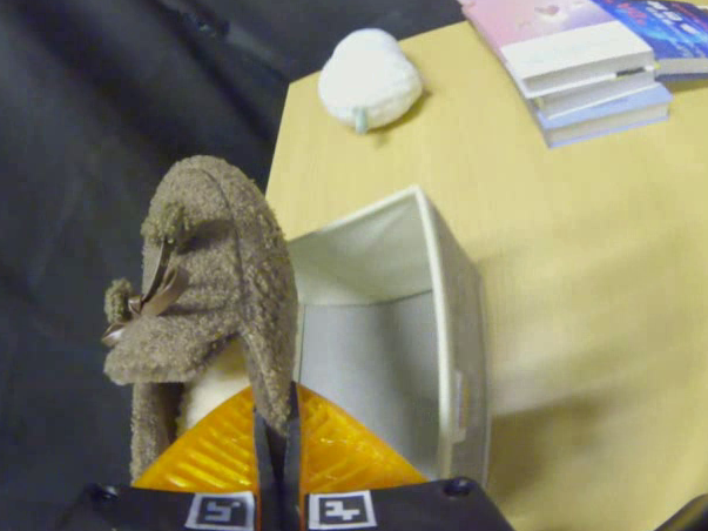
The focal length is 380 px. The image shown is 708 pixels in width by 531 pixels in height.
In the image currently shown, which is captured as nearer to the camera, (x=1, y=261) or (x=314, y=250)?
(x=314, y=250)

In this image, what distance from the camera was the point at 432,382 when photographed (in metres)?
0.35

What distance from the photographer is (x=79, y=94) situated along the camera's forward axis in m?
0.41

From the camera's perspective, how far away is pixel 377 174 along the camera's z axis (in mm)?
499

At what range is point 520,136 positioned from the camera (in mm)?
407

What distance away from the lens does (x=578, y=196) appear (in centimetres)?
34.7

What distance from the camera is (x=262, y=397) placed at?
12.0 cm

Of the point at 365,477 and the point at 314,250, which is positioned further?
the point at 314,250

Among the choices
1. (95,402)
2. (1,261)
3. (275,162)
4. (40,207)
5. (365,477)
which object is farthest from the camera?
(275,162)

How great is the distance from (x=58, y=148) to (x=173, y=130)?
22.0 centimetres

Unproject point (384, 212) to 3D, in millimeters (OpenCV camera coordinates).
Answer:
(20, -37, 236)

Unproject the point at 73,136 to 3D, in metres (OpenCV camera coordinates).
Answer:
(-0.386, -0.207, 0.406)

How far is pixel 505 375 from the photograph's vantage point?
0.33 metres

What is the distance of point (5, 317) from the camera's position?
32.0cm

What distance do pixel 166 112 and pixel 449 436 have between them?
0.66 m

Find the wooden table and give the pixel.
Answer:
(622, 277)

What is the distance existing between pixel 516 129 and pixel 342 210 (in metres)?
0.26

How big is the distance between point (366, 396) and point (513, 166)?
32.5cm

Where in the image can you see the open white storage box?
(447,322)

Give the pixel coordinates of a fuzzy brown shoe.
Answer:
[208,277]
